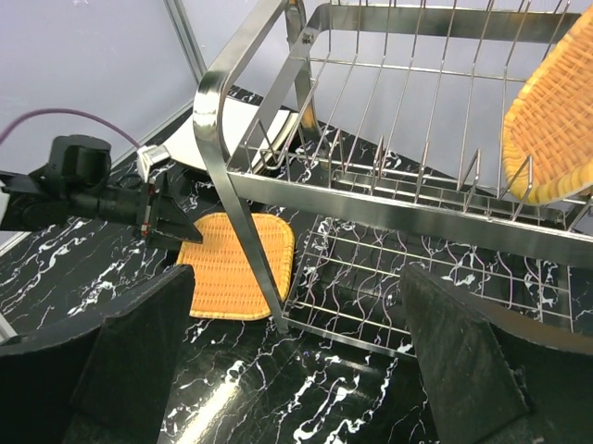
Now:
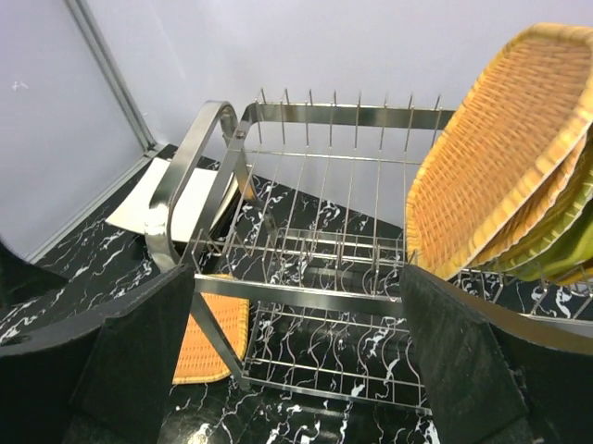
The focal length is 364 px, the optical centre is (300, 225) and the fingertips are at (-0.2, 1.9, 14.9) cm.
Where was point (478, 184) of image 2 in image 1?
out of view
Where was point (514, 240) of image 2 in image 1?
out of view
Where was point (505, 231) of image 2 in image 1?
out of view
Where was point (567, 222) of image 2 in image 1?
out of view
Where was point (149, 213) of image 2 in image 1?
[198, 98]
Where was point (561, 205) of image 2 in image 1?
out of view
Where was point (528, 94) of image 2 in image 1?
out of view
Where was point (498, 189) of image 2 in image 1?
out of view
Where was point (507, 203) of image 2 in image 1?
out of view
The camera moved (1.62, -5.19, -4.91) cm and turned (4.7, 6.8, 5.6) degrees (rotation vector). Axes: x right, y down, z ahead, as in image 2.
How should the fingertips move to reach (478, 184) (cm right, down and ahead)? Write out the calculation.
Same point in image 1: out of view, so can't triangulate
Depth by eye ≈ 29.8 cm
Right of the camera = (x − centre x) × depth / focal length = (478 − 300) × 29.8 / 364 = 14.6 cm
Down from the camera = (y − centre y) × depth / focal length = (184 − 225) × 29.8 / 364 = -3.4 cm
From the fingertips = (right, down, depth) − fingertips = (14.6, -3.4, 29.8) − (-0.2, 1.9, 14.9) = (14.8, -5.3, 14.9) cm
Would the fingertips close on that exact spot? no
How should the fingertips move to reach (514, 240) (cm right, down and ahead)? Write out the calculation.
Same point in image 1: out of view, so can't triangulate
Depth by eye ≈ 25.0 cm
Right of the camera ≈ 14.9 cm
Down from the camera ≈ 1.0 cm
From the fingertips = (right, down, depth) − fingertips = (14.9, 1.0, 25.0) − (-0.2, 1.9, 14.9) = (15.1, -0.9, 10.1) cm
Would the fingertips close on that exact spot? no
